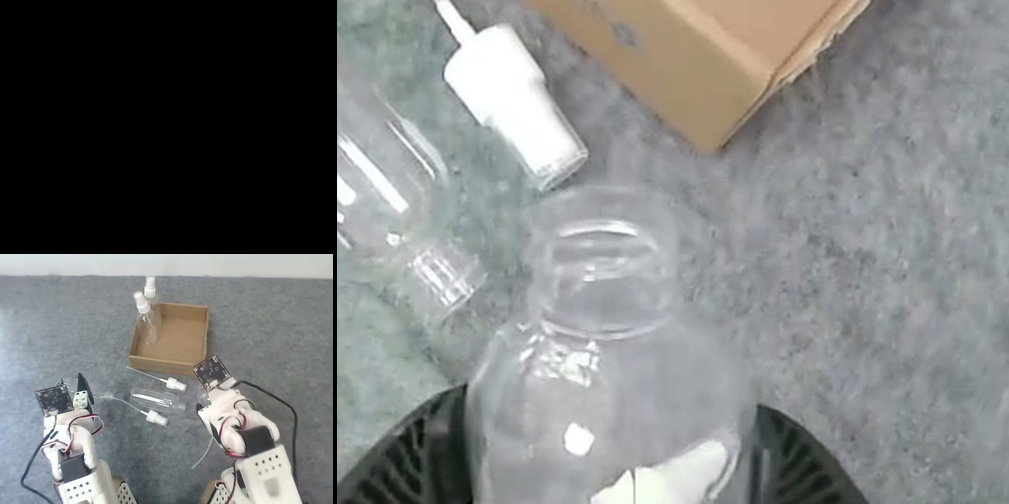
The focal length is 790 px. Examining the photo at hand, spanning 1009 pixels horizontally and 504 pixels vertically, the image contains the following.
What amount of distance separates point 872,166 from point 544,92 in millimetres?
100

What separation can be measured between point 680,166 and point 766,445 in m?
0.123

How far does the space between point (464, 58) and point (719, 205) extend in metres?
0.082

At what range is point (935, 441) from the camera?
0.229m

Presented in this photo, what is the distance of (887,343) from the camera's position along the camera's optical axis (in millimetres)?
233

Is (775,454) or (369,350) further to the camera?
(369,350)

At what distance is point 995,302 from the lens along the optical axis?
241mm

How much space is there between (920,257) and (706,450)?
0.139m

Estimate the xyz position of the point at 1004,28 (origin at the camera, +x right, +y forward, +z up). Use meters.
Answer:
(0.104, 0.261, 0.070)

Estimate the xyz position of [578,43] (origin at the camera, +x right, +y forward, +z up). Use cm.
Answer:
(-2.7, 22.9, 6.0)

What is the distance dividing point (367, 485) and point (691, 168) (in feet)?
0.485

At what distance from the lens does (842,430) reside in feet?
0.738

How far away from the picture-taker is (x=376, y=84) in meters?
0.222

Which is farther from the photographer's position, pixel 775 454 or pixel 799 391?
pixel 799 391

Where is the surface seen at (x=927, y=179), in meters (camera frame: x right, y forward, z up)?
(0.076, 0.246, 0.021)

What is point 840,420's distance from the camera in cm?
22.5

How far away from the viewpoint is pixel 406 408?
205 millimetres

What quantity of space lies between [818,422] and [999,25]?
139mm

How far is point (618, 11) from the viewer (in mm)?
201

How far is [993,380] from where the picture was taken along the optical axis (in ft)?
0.774

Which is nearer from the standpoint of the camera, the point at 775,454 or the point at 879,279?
the point at 775,454
